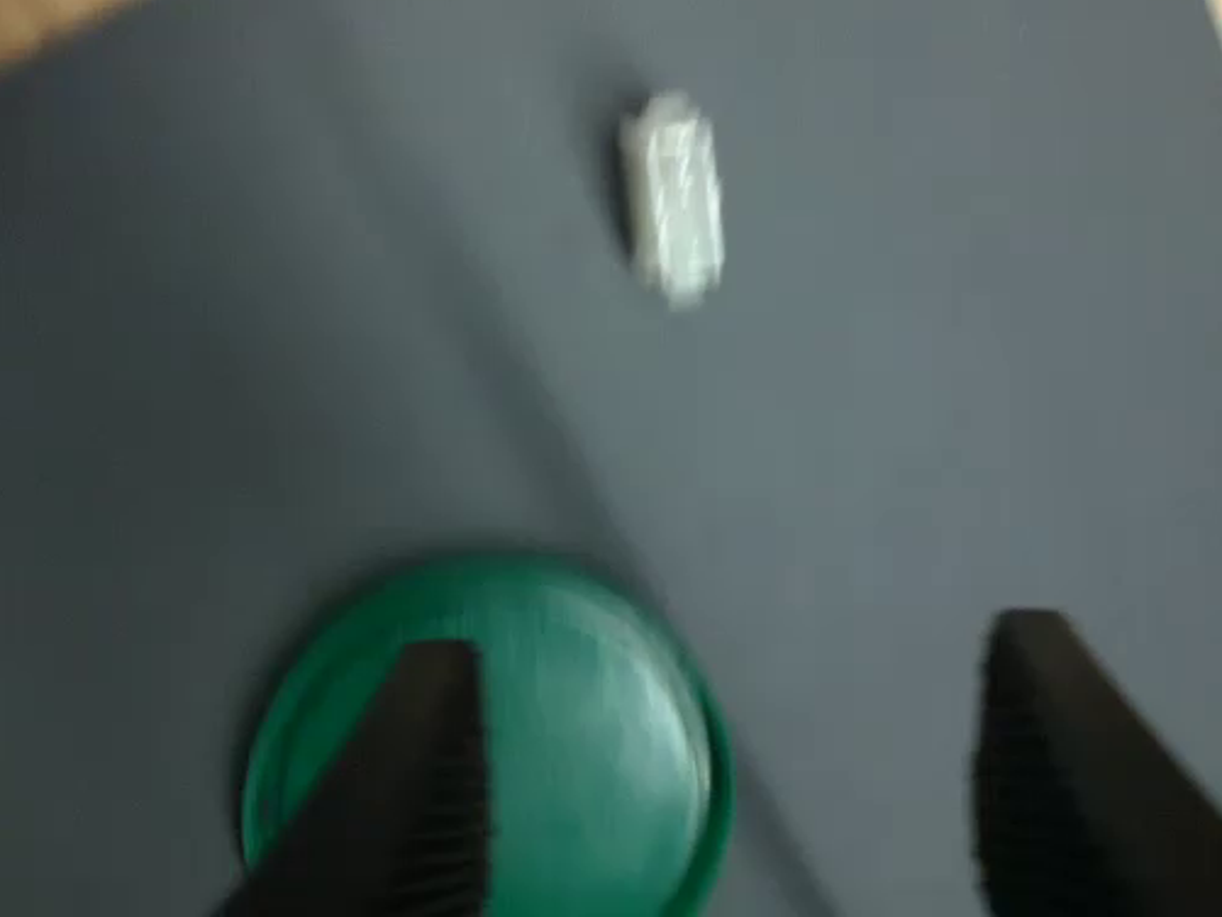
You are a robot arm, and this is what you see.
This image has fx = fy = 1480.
### How long is the terminal at column 676, row 201 from one end to the other in centimeters?
3.7 cm.

### Estimate depth: the terminal at column 676, row 201. In centimeters, please.
25.2 cm.

### What width must the gripper clear to close on the terminal at column 676, row 201 in centimeters?
1.6 cm.

### Camera-to-lid at column 584, row 725 range in centimeters?
26.9 cm.

